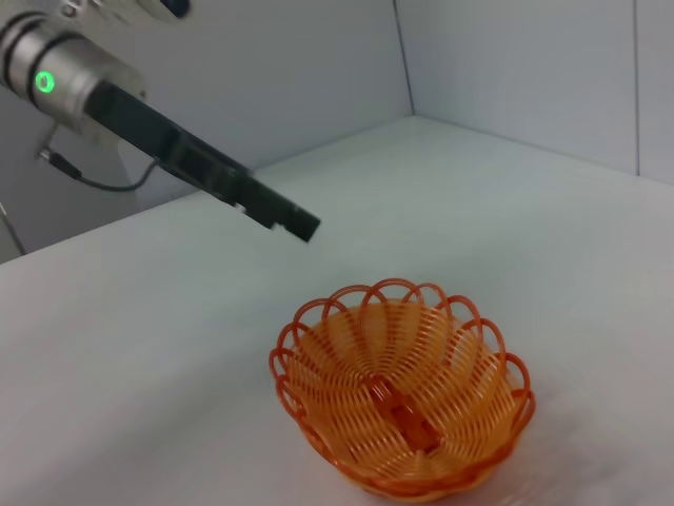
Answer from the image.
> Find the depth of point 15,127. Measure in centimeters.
100.2
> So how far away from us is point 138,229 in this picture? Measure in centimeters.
75.4
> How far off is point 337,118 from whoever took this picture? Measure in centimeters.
88.1
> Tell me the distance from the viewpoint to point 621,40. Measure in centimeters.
53.0
